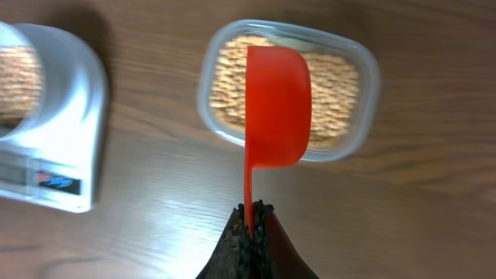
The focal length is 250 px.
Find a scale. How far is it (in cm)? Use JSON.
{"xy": [50, 154], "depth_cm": 30.9}
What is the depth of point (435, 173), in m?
0.298
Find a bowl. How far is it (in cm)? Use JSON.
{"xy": [338, 46], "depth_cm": 23.3}
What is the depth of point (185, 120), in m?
0.316
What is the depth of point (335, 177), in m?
0.308
